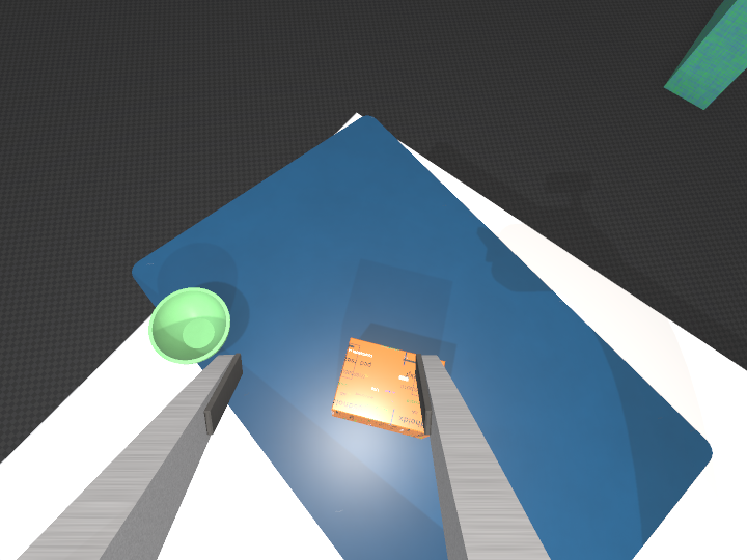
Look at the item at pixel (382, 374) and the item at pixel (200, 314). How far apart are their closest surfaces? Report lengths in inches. ~4.9 inches
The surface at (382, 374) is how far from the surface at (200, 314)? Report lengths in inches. ~8.5 inches
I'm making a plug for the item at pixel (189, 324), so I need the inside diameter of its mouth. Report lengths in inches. ~2.9 inches
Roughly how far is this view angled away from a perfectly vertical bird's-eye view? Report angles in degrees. ~22 degrees
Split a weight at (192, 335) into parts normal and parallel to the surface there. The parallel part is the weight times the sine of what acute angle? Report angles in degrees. ~0 degrees
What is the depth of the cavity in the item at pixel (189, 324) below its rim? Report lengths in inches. ~1.3 inches
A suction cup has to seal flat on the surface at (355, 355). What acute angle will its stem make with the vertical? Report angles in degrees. ~0 degrees
